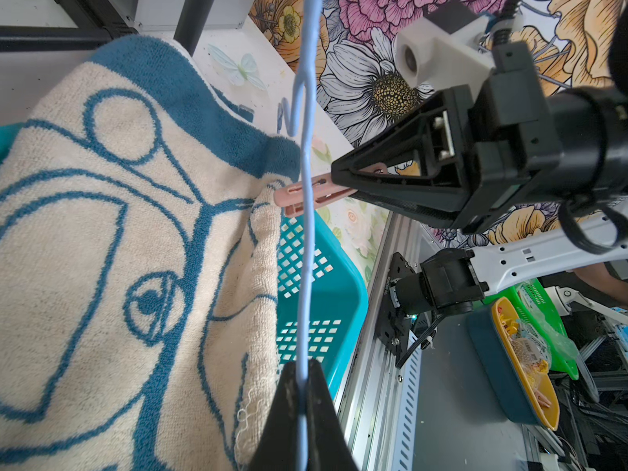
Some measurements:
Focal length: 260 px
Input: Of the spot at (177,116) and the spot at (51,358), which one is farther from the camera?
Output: The spot at (177,116).
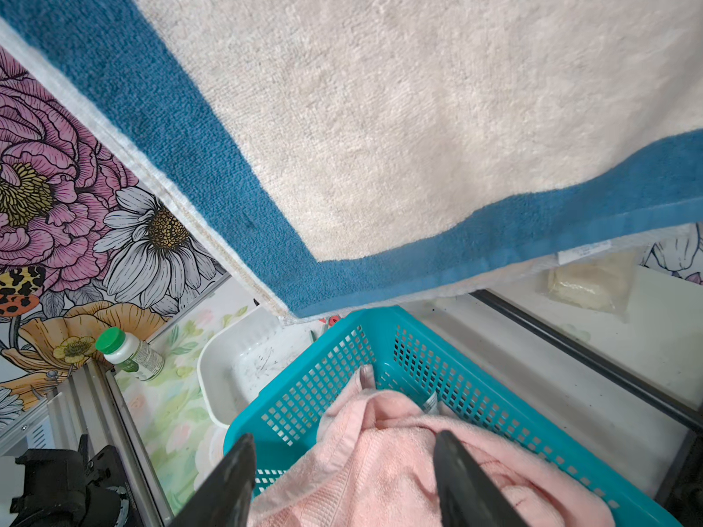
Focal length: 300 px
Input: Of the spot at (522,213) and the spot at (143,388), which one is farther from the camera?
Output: The spot at (143,388).
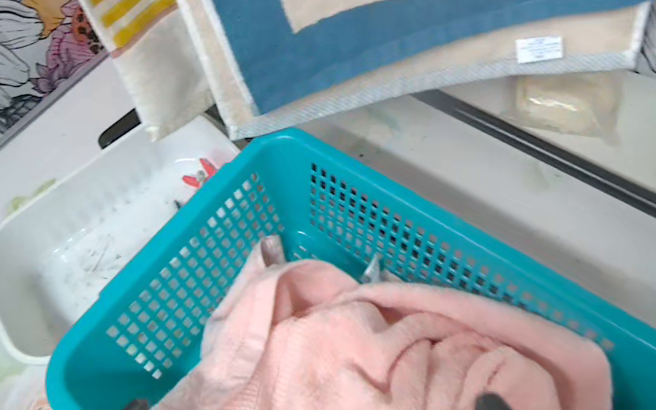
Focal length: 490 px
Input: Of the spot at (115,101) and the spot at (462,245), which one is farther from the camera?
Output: The spot at (115,101).
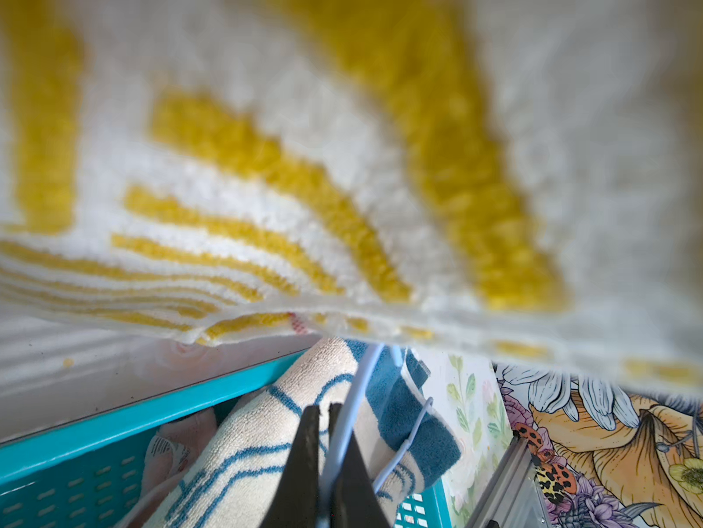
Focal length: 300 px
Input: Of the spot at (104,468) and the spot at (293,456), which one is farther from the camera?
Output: The spot at (104,468).
